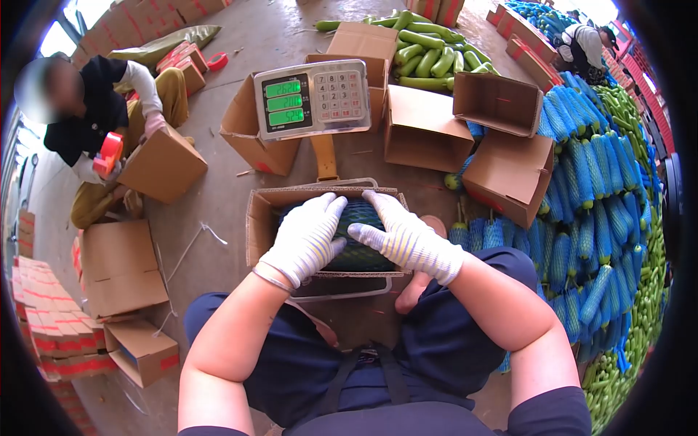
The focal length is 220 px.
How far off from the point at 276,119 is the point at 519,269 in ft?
1.698

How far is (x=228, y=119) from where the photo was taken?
558 millimetres

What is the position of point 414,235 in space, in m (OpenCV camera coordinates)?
(0.084, 0.028, 0.244)

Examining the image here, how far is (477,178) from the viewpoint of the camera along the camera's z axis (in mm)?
561

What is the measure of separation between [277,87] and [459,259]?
44.4 centimetres

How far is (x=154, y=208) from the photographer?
29.28 inches

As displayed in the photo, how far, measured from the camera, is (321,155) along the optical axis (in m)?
0.656

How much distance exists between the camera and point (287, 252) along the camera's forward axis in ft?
0.864

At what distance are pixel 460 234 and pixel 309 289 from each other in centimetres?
47.9

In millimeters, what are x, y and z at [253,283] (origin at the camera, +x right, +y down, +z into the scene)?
(-102, 86, 240)

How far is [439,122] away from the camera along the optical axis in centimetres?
55.1

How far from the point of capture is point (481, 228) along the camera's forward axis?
58.1cm

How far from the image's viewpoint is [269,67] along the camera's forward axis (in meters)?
0.851

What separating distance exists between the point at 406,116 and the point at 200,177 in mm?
773

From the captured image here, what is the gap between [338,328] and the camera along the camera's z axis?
0.603 metres

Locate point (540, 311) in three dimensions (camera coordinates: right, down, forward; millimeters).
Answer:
(240, 120, 163)

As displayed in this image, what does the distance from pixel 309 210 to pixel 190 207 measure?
0.683m
